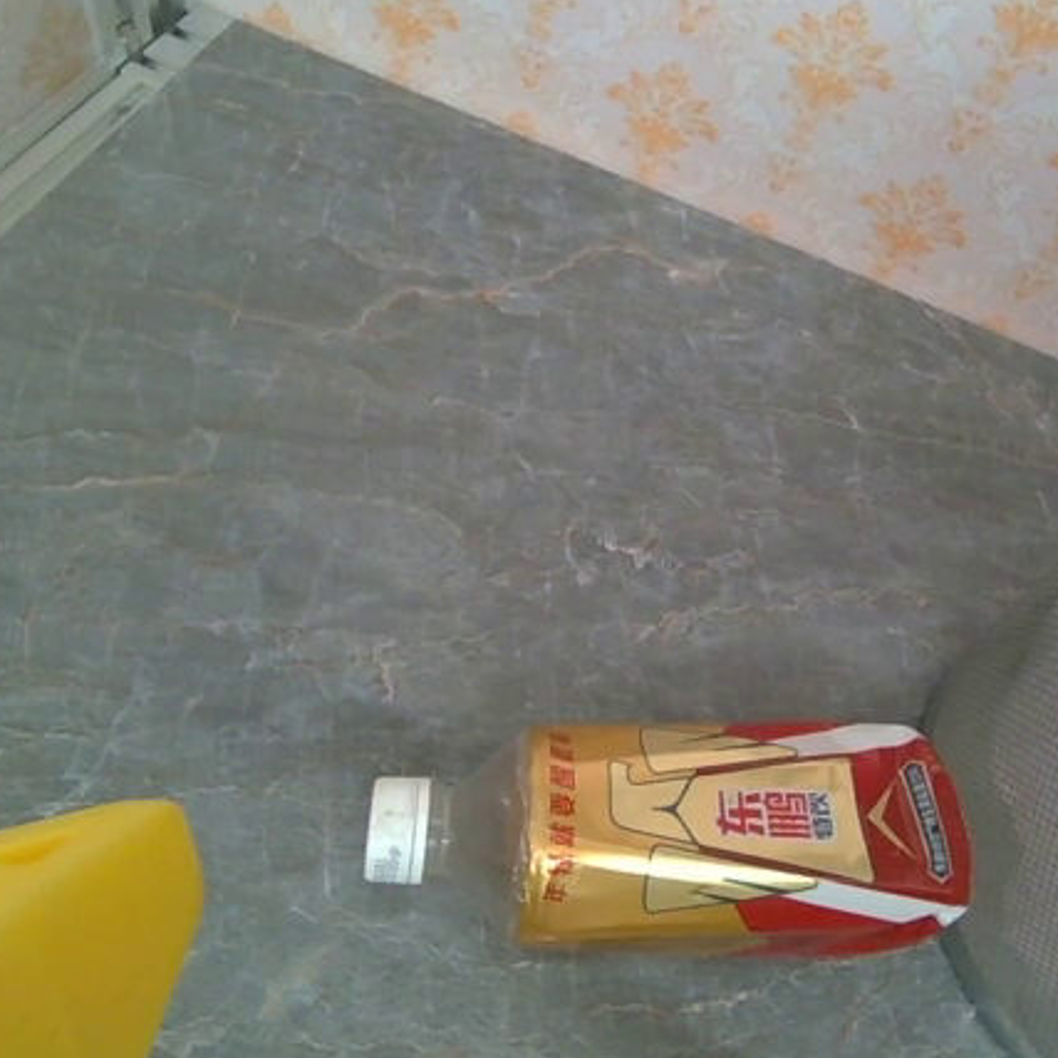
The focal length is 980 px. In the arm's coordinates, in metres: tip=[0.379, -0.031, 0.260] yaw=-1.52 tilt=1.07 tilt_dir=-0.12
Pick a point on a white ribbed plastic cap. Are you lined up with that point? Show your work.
White ribbed plastic cap: at (400, 799)
Spot straight below the gripper: (440, 1046)
Error right in the image ~ -0.024 m
Error up in the image ~ 0.060 m
Image right, in the arm's axes = (cos(yaw), sin(yaw)) = (cos(-1.52), sin(-1.52)) = (0.051, -0.999)
Image up, in the arm's axes = (-sin(yaw), cos(yaw)) = (0.999, 0.051)
Move = error right * image right + error up * image up = -0.024 * (0.051, -0.999) + 0.060 * (0.999, 0.051) = (0.059, 0.027) m
Target = tip + move = (0.379, -0.031) + (0.059, 0.027) = (0.438, -0.004) m
Length of the move = sqrt(0.059**2 + 0.027**2) = 0.065 m
Lined up (within 0.02 m)? 0.065 >= 0.02, so no
